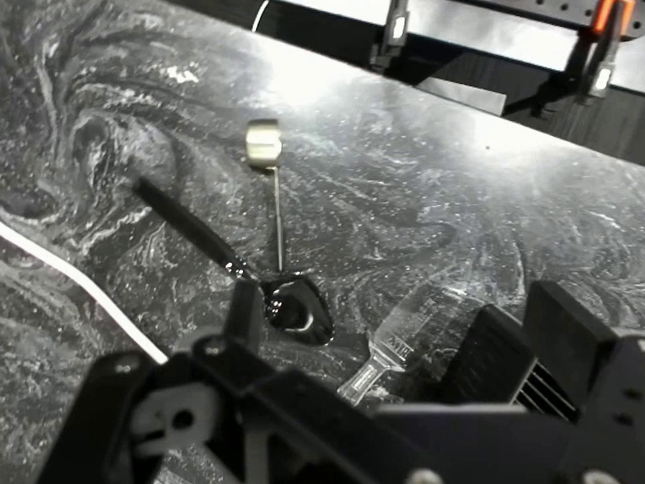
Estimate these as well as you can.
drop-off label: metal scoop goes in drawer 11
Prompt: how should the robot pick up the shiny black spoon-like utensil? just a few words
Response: grip it gently by the handle

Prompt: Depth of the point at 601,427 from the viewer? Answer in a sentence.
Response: The depth of the point at 601,427 is 8.4 cm.

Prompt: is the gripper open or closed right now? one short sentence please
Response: the gripper looks open, with a gap between its fingers.

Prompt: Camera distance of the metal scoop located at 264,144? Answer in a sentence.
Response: Relative to the camera, the metal scoop located at 264,144 sits at a depth of 40.9 cm.

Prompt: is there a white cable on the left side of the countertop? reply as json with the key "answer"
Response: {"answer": "yes"}

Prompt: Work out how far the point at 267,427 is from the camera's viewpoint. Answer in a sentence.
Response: The distance between the camera and the point at 267,427 comes out to 9.0 cm.

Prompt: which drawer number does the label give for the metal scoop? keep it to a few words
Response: drawer 11

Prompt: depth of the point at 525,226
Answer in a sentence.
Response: The photo places the point at 525,226 at a depth of 47.1 cm.

